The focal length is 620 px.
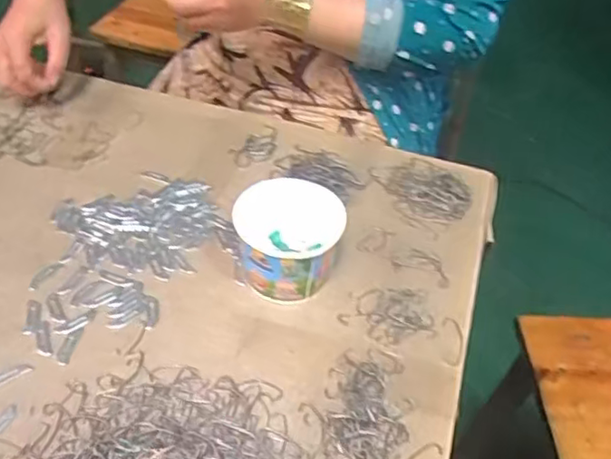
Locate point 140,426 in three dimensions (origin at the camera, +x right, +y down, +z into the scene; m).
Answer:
(-0.123, 0.147, 0.466)

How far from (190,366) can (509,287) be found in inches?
71.73

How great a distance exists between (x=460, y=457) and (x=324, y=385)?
2.269 feet

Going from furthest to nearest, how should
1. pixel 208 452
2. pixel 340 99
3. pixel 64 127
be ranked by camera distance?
pixel 340 99 > pixel 64 127 > pixel 208 452

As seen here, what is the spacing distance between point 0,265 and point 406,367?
0.379 meters

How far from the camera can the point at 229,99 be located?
0.885m

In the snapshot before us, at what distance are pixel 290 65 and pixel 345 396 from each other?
1.584 ft

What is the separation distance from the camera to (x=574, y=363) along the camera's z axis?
0.729m

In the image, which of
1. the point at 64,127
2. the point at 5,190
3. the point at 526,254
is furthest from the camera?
the point at 526,254

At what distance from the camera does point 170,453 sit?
45.0 centimetres

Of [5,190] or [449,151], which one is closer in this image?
[5,190]

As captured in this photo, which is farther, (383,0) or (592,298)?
(592,298)

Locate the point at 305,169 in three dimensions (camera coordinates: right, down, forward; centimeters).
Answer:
(0.0, -6.5, 67.5)

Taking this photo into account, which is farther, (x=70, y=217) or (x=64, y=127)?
(x=64, y=127)

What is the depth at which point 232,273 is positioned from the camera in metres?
0.579

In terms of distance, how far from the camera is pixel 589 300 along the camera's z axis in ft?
7.287

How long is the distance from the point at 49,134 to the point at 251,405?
1.328ft

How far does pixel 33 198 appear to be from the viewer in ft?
2.105

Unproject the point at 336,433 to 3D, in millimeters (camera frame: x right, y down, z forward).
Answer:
(24, 155, 476)

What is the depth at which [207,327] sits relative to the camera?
538mm

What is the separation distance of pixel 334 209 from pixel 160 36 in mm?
749

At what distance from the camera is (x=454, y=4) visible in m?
0.702

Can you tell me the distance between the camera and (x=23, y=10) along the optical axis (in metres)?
0.674
